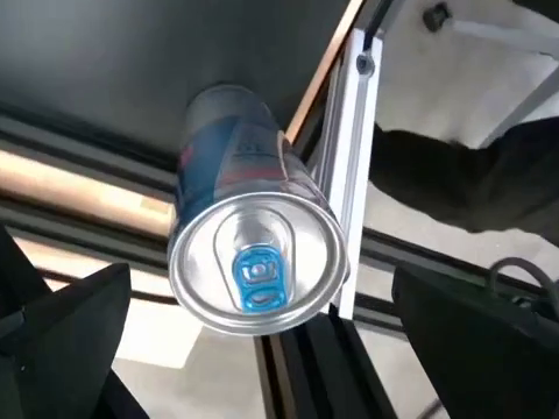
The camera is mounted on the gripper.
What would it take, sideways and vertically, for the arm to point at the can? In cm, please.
0.1 left and 0.6 up
